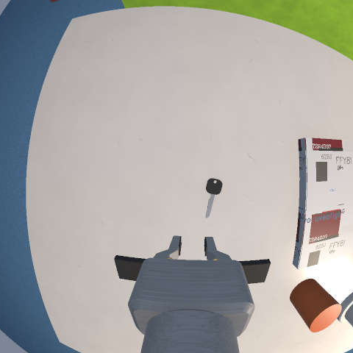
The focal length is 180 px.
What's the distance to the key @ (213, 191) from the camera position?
9.0 in
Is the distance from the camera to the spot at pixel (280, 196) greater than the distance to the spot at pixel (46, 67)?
no
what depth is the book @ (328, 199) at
7.7 in
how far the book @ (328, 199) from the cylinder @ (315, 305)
6.3 in
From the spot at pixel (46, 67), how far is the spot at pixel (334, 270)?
85.1 in
